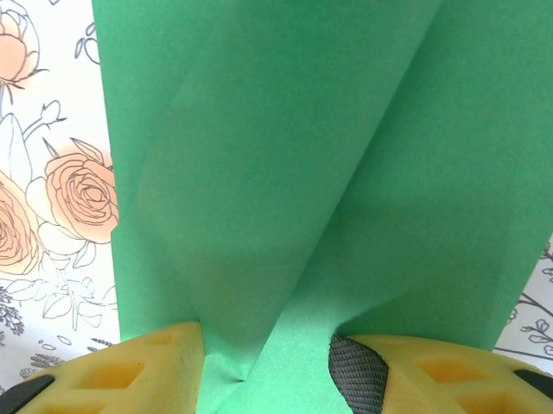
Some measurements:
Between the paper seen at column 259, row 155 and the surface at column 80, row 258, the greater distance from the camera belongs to the surface at column 80, row 258.
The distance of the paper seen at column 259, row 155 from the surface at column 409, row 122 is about 3 centimeters.
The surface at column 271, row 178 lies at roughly 7 centimeters from the camera.
